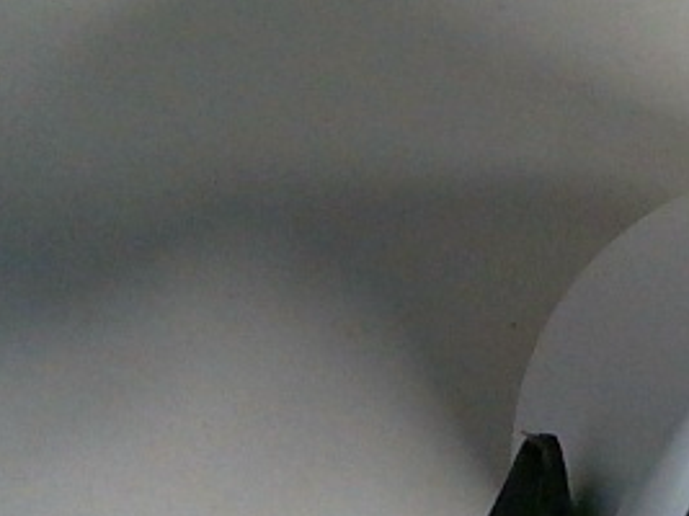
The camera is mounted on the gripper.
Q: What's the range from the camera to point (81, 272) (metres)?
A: 0.181m
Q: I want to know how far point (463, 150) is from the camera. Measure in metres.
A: 0.173m
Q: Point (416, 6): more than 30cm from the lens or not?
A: no
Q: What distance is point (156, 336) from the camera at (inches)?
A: 7.1in
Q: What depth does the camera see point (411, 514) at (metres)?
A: 0.175m
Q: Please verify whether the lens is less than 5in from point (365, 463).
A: no
